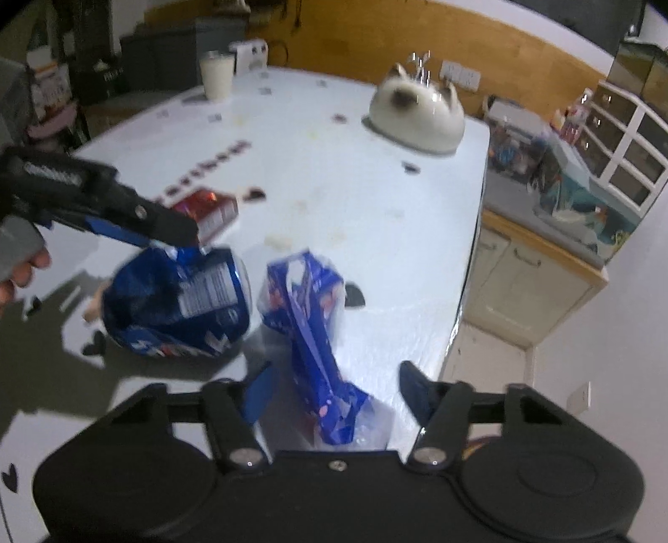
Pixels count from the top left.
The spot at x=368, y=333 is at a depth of twenty-four centimetres.
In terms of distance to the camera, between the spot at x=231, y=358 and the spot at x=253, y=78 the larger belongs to the spot at x=253, y=78.
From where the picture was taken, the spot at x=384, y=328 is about twenty-four centimetres away.
